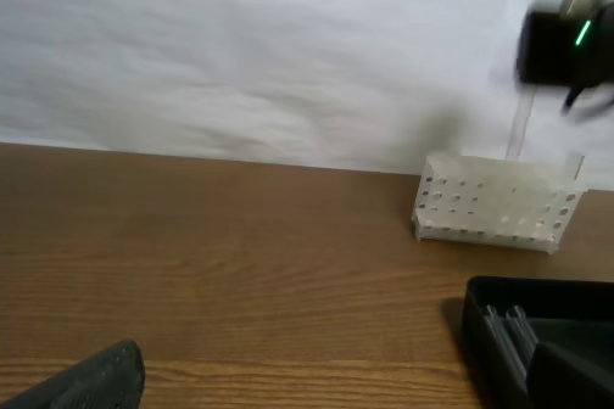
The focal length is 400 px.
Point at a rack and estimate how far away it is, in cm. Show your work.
Location: (501, 209)
Endpoints: (414, 202), (578, 204)
Apparent size = sqrt((578 - 414)^2 + (204 - 202)^2) = 164 px
Real size: about 19.9 cm
Depth = focal length * real size / apparent size = 400 * 19.9 / 164 = 48.5 cm
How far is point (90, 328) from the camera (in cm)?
31.0
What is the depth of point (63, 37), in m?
0.523
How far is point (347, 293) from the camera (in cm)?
38.1
